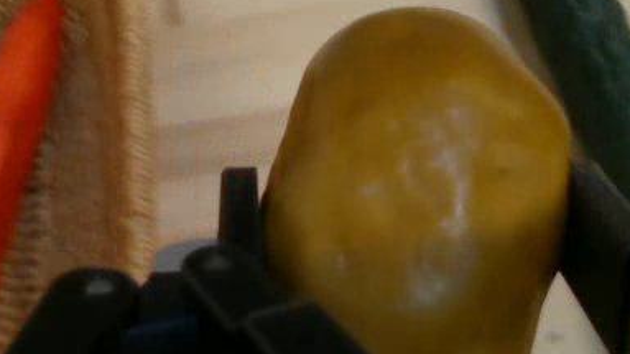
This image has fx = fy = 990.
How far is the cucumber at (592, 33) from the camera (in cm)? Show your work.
Actual span ≈ 3.4 cm
Edge pixels: (543, 56), (627, 18)
Apparent span = √((627 - 543)² + (56 - 18)²) = 92 px
Depth = focal length · actual span / apparent span = 990 · 3.4 / 92 = 36.6 cm
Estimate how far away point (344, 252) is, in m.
0.152
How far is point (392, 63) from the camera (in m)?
0.168
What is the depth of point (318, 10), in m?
0.432
